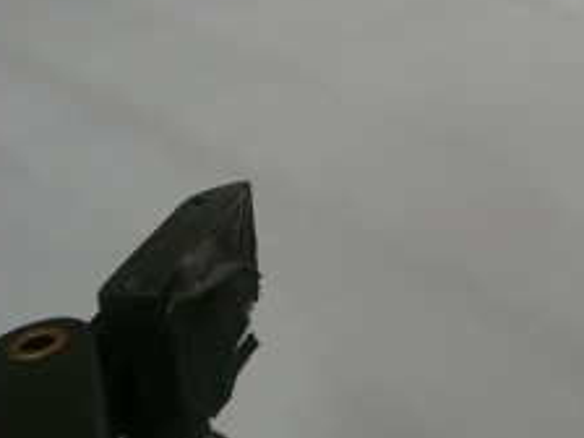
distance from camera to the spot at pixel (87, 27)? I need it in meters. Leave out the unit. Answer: 0.310
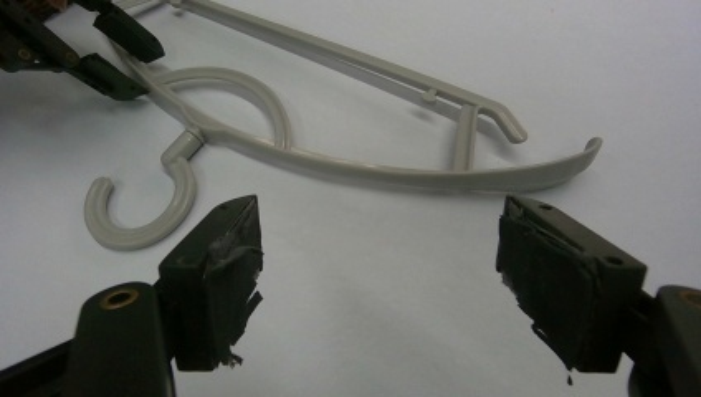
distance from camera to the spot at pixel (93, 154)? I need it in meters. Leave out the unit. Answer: 0.229
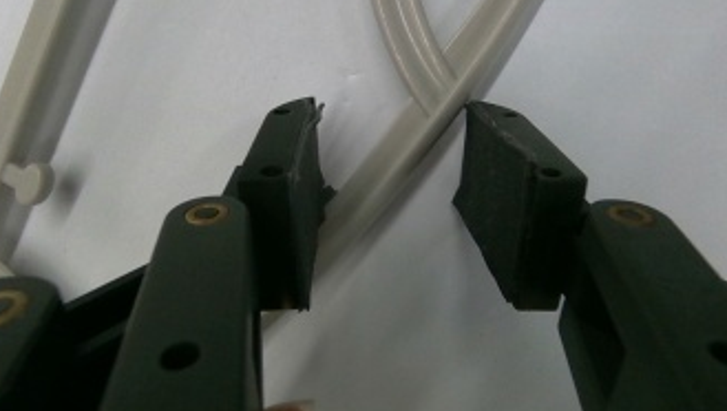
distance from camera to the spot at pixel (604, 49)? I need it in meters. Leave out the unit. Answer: 0.100
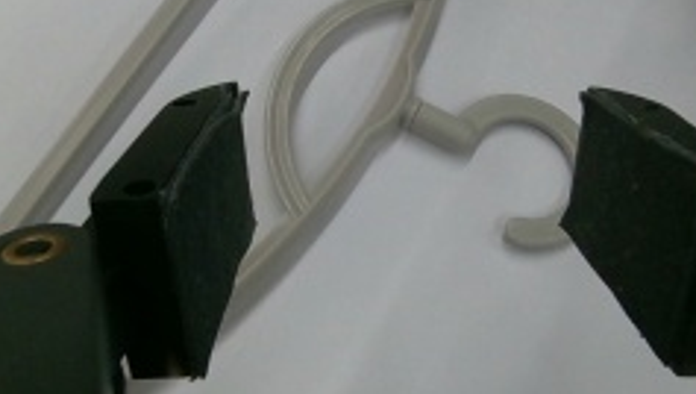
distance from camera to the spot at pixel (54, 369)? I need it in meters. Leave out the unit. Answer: 0.062
